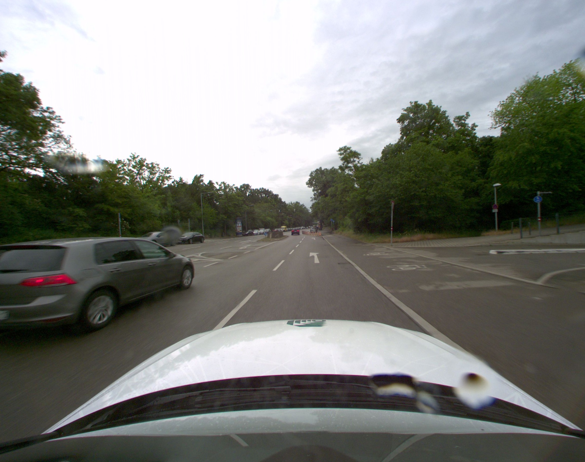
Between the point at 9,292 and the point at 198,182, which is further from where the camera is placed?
the point at 198,182

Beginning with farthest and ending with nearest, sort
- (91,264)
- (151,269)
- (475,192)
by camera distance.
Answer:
(475,192) → (151,269) → (91,264)

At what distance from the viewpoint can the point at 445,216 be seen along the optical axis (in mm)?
23413

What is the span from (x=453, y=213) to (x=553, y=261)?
1794cm

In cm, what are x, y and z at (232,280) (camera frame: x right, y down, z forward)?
(-185, 153, 760)

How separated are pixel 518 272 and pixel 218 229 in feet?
164

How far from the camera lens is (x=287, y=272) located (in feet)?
29.0

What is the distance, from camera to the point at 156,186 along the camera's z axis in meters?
45.2

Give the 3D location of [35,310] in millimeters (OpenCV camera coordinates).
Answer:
(-3199, 980, 3160)

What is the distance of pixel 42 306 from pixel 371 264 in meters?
8.87

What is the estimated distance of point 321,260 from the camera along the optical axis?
466 inches

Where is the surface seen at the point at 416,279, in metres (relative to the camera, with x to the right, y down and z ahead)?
(3.45, 1.32, 6.50)

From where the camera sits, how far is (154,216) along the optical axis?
1352 inches

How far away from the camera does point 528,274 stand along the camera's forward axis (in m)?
5.88

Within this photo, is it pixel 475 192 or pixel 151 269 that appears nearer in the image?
pixel 151 269

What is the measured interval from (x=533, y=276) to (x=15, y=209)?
95.9 feet

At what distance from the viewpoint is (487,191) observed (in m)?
21.3

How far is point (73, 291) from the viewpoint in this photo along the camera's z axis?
11.6ft

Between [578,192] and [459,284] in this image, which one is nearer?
[459,284]

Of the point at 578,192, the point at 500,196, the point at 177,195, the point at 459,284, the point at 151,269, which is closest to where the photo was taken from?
the point at 151,269

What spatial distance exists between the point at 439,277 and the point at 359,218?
19.3m

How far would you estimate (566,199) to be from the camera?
20647mm

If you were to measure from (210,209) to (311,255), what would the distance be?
118 ft
